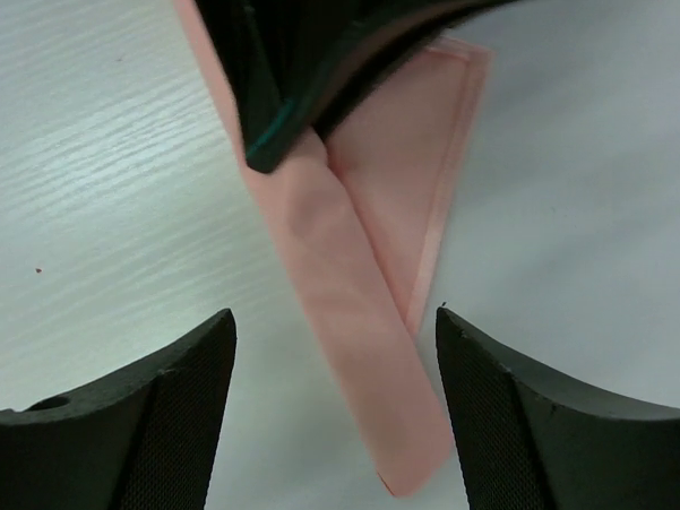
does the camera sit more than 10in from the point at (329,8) no
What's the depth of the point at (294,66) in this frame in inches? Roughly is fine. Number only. 5
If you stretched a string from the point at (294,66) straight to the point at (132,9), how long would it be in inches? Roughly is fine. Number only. 4
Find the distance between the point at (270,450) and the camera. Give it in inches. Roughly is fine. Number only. 8
